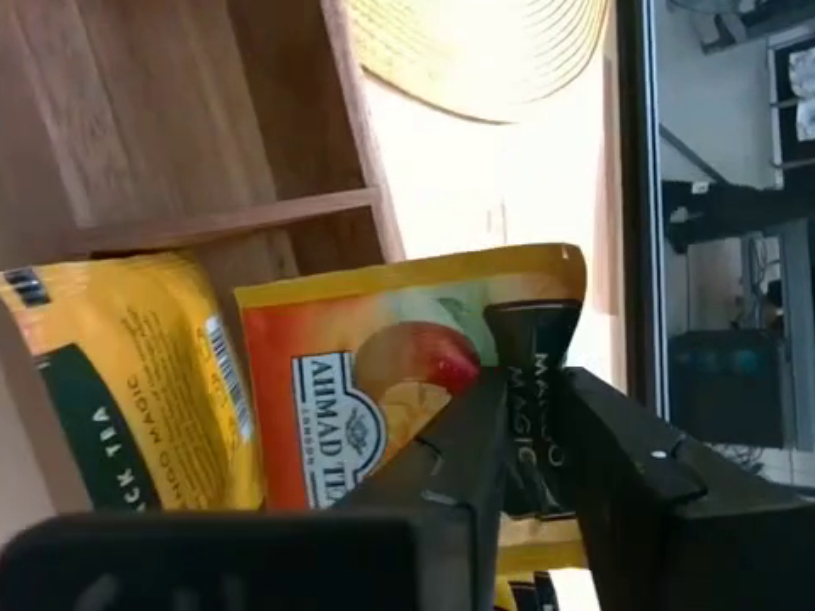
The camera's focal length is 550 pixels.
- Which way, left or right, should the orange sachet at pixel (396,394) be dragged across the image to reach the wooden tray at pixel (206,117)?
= left
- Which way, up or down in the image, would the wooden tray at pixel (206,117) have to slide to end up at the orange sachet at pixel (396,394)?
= down
